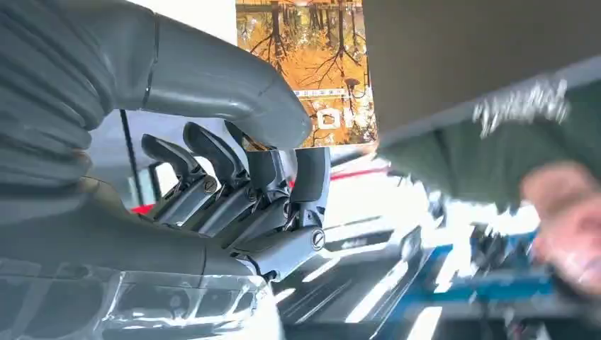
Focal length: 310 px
the spot at (x=493, y=71) vs the spot at (x=413, y=59) closest = the spot at (x=493, y=71)
proximity winner the spot at (x=405, y=54) vs the spot at (x=504, y=43) = the spot at (x=504, y=43)
lens-to-spot at (x=446, y=86) distance = 257 millimeters
direct distance the spot at (x=413, y=59)–the spot at (x=412, y=64) = 4 millimeters
lens-to-spot at (x=487, y=70) distance = 241 millimeters
the spot at (x=504, y=43) ↔ the spot at (x=487, y=70) distance = 25 millimeters
distance camera to the spot at (x=412, y=64) = 282 millimeters
